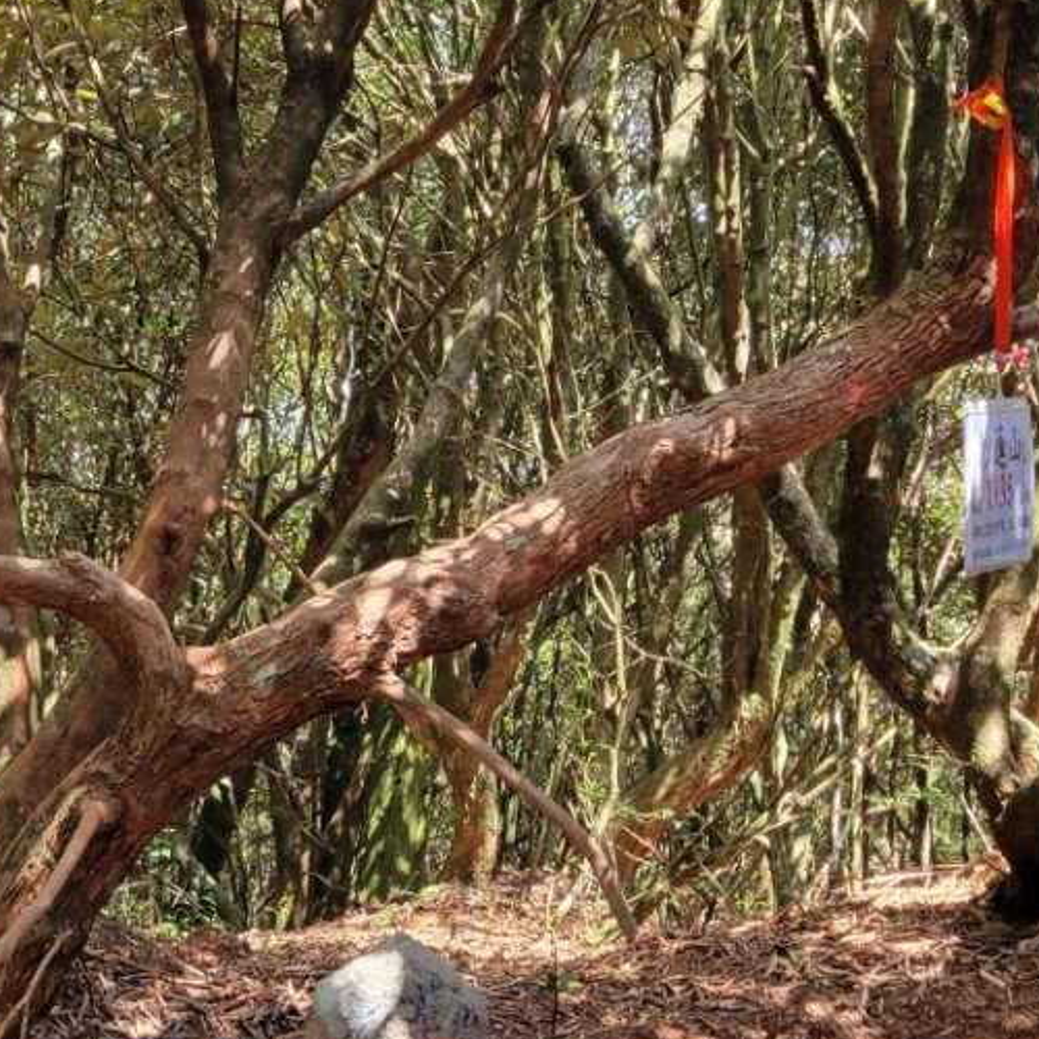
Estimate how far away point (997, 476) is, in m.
3.36
